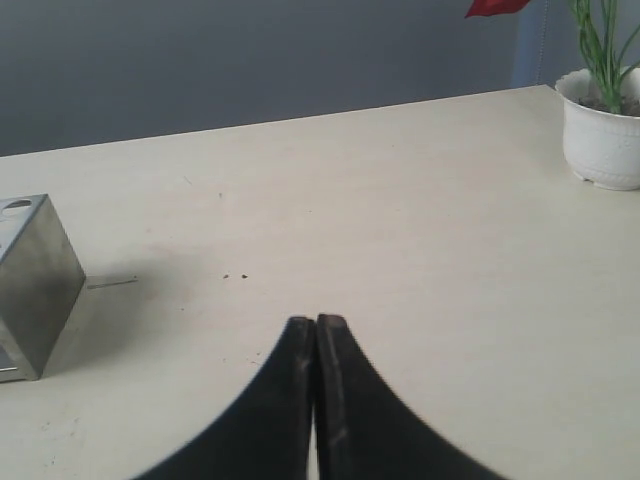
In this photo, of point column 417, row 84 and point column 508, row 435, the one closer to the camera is point column 508, row 435.
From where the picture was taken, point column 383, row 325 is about 0.35 m away.
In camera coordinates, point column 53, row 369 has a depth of 0.35 m.
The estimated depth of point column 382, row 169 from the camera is 0.53 m.
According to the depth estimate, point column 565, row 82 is 0.49 m from the camera.
